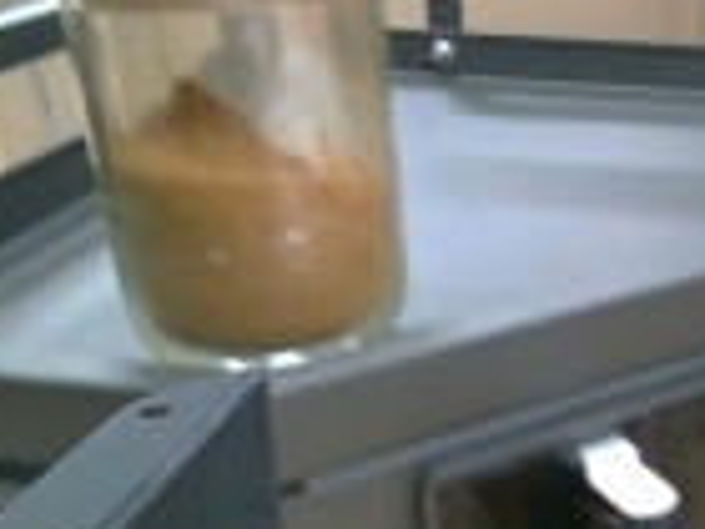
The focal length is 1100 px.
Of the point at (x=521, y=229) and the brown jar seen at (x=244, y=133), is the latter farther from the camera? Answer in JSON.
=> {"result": false}
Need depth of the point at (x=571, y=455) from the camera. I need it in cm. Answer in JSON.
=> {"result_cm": 21}
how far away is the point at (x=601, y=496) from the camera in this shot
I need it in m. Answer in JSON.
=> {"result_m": 0.21}
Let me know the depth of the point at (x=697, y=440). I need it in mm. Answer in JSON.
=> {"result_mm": 224}
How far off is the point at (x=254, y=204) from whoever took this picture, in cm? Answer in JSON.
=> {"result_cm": 20}
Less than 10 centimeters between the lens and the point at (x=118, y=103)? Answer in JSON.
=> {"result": false}
